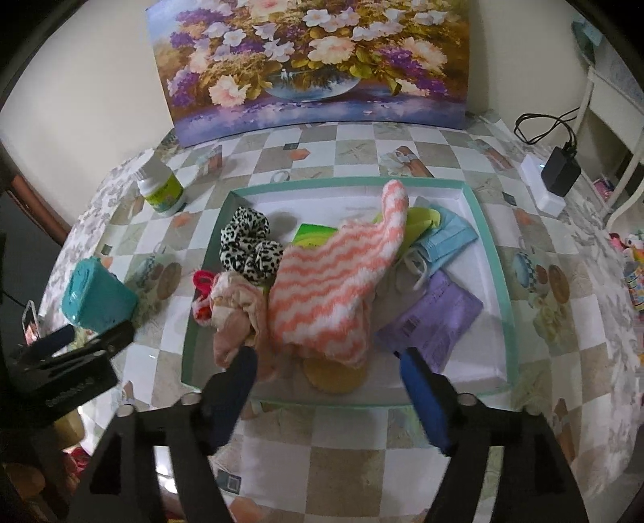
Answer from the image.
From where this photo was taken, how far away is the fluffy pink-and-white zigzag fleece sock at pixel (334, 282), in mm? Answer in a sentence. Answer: The fluffy pink-and-white zigzag fleece sock at pixel (334, 282) has a depth from the camera of 179 millimetres.
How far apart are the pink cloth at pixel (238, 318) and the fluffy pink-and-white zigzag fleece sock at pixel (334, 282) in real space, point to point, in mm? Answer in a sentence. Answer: As the crow flies, the pink cloth at pixel (238, 318) to the fluffy pink-and-white zigzag fleece sock at pixel (334, 282) is 75 millimetres.
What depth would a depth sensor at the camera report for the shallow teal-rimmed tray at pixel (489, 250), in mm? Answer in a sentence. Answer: Measured from the camera, the shallow teal-rimmed tray at pixel (489, 250) is 214 millimetres away.
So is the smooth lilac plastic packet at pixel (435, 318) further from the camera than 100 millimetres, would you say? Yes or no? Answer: yes
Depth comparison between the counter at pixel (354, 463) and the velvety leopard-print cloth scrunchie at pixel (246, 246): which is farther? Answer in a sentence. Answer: Measured from the camera, the farther of the counter at pixel (354, 463) and the velvety leopard-print cloth scrunchie at pixel (246, 246) is the velvety leopard-print cloth scrunchie.
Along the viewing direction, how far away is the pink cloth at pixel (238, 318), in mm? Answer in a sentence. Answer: The pink cloth at pixel (238, 318) lies at roughly 172 millimetres from the camera.
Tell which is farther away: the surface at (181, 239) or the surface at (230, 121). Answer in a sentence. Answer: Comparing how far the surface at (181, 239) and the surface at (230, 121) are from the camera, the farther is the surface at (230, 121).
